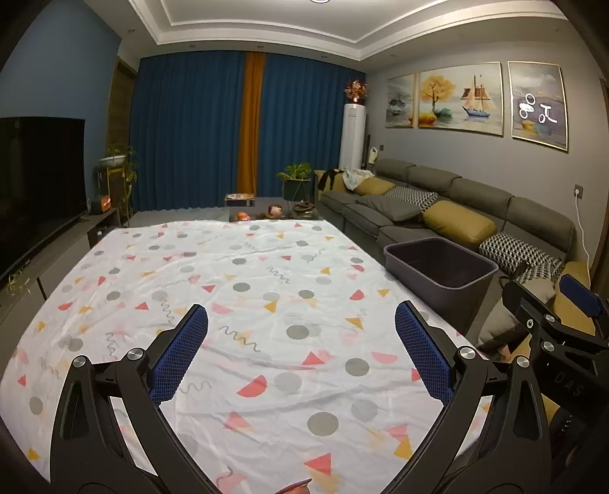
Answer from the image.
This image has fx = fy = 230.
The spot at pixel (240,415) appears at a camera distance of 0.18 metres.
Along the camera's viewing axis, the spot at pixel (453,201) is 1.83 metres out.
Measured from the camera, the spot at pixel (442,98) is 1.87 metres away.
From the lens, the spot at pixel (410,346) is about 0.09 metres away.
